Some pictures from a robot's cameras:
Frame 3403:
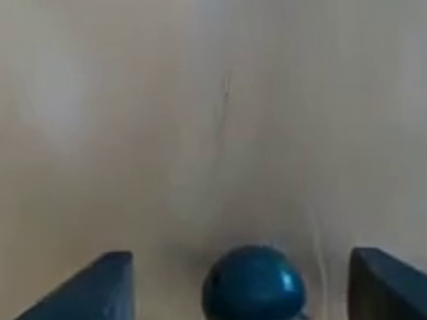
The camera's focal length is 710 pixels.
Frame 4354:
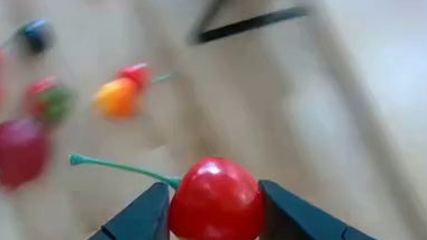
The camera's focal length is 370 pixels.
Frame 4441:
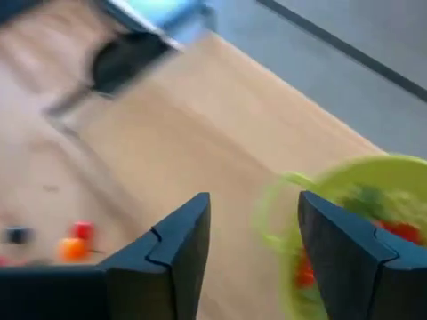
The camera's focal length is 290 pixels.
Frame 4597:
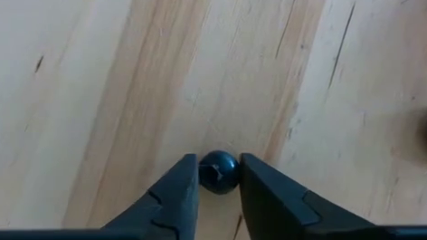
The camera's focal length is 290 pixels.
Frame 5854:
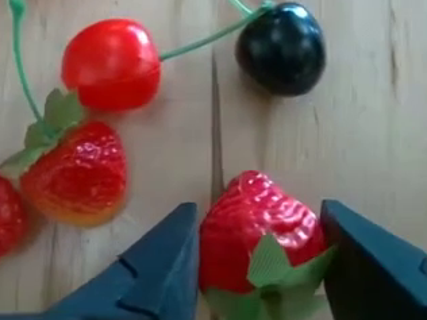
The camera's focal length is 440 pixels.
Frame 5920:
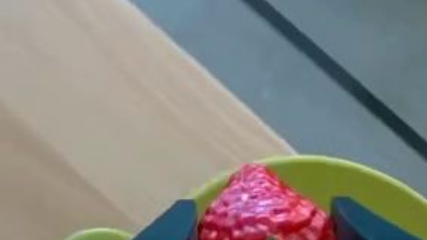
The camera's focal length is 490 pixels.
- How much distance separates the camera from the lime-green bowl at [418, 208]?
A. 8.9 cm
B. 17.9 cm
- B.
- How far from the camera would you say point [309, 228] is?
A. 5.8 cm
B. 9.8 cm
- B.
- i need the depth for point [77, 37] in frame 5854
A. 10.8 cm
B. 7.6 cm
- A.
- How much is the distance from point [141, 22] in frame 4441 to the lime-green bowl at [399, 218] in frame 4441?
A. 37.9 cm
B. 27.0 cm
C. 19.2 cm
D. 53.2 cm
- D.
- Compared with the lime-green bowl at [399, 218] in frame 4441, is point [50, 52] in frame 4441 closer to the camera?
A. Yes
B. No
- B.
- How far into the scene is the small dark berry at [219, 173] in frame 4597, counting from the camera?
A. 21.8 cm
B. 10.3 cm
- B.
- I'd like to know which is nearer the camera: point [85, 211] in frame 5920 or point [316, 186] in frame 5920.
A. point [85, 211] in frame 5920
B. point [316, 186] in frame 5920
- B.
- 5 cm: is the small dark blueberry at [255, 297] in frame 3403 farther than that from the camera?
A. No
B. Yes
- B.
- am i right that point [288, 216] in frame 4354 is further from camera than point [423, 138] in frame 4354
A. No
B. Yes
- A.
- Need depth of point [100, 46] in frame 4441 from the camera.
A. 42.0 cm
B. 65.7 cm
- A.
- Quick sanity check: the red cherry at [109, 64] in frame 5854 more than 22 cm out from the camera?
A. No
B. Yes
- A.
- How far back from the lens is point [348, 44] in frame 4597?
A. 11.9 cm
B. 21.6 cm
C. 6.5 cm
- A.
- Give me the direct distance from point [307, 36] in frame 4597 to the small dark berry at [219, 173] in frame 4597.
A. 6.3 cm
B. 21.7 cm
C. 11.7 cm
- A.
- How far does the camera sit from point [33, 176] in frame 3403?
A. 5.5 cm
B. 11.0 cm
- B.
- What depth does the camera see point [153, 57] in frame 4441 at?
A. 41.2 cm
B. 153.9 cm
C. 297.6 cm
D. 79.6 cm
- A.
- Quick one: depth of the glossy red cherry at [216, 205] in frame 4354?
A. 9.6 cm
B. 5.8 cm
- A.
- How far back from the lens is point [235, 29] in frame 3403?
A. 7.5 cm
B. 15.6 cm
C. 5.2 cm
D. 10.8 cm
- D.
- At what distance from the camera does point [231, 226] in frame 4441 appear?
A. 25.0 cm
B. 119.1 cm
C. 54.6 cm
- A.
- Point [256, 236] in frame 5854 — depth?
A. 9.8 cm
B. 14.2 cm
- A.
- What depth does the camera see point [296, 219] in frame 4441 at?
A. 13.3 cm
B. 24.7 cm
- B.
